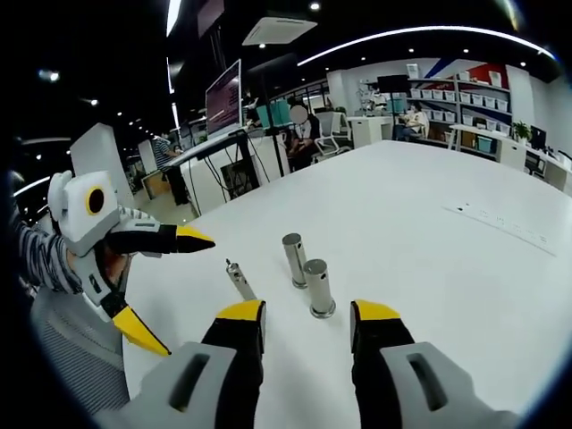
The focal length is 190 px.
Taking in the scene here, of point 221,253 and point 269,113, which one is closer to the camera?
point 221,253

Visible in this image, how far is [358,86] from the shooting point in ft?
14.687

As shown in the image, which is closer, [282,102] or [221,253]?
[221,253]

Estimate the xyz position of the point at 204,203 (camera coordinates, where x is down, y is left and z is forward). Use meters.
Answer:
(-0.160, 0.972, 1.807)

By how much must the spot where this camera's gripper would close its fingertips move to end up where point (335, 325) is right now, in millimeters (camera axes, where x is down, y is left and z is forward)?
(40, -32, 32)

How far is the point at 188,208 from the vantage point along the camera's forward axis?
2733 mm

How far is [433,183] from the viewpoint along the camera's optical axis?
14.39 inches

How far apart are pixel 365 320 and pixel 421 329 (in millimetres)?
108

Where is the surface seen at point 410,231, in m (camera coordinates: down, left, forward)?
(0.019, -0.171, 0.249)

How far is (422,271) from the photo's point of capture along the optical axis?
0.183m

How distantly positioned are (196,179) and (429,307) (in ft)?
6.516

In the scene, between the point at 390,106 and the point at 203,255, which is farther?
the point at 390,106

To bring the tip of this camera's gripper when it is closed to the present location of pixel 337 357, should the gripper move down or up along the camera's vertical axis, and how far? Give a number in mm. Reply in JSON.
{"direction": "down", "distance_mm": 58}

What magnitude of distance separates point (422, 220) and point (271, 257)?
9.78 inches

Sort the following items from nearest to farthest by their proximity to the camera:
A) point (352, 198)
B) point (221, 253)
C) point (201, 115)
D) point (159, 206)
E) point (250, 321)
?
point (250, 321) < point (221, 253) < point (352, 198) < point (159, 206) < point (201, 115)

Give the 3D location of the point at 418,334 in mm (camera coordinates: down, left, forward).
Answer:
(106, -111, 122)

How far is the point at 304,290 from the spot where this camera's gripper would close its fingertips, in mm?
80

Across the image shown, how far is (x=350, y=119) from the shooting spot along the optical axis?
302.2 cm

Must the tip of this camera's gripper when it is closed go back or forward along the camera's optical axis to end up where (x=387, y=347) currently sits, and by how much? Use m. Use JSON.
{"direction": "back", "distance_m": 0.069}

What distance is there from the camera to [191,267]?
0.892 ft

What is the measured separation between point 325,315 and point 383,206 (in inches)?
9.30

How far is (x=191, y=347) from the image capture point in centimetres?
5.3

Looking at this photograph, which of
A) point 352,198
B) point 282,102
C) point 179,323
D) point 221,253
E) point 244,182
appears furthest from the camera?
point 244,182

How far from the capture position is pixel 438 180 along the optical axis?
1.224ft

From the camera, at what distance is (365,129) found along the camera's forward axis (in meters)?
2.871

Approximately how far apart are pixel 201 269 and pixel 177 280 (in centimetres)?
4.8

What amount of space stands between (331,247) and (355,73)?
20.763 ft
